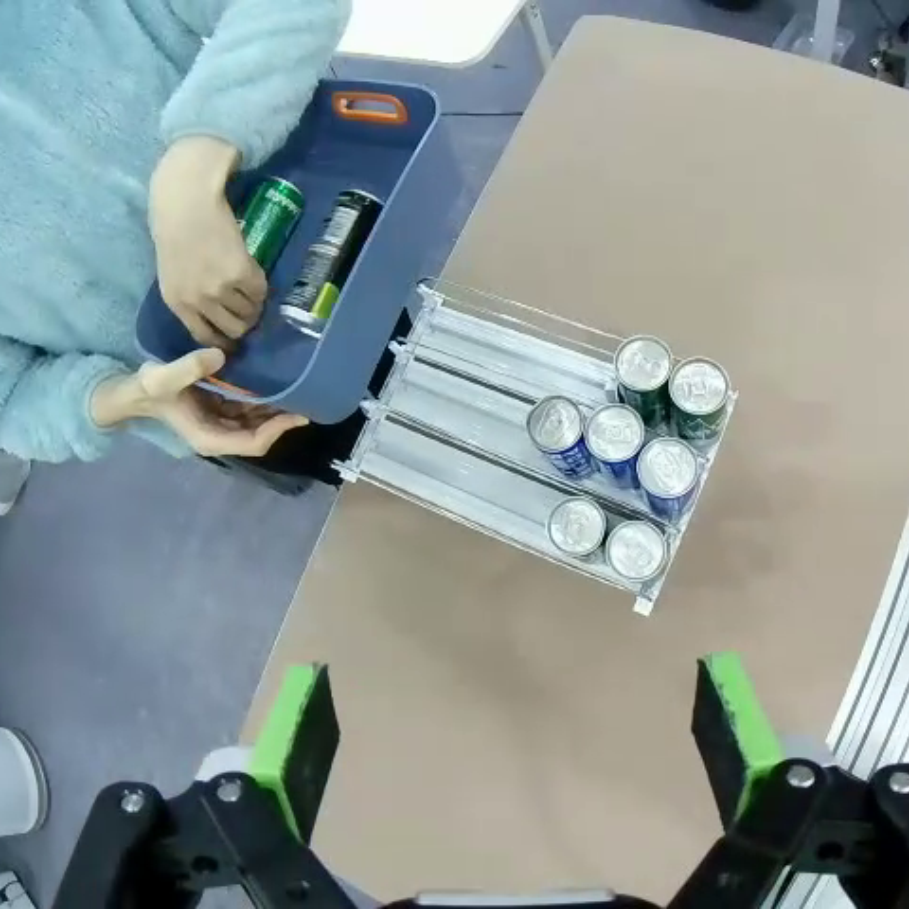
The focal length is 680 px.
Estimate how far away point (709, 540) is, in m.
0.672
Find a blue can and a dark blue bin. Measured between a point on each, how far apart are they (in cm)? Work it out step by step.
Blue can: pixel (553, 425), depth ≈ 58.7 cm
Dark blue bin: pixel (368, 137), depth ≈ 55.8 cm
Gap in the image plane ≈ 30.8 cm
Depth gap = 58.7 − 55.8 = 2.9 cm
Distance = √(gap in the image plane² + depth gap²) = √(30.8² + 2.9²) = 30.9 cm
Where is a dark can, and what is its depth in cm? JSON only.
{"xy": [309, 303], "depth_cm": 50.3}
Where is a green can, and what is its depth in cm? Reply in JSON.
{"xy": [275, 207], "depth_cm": 52.8}
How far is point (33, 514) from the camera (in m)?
2.039
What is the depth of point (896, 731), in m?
0.687
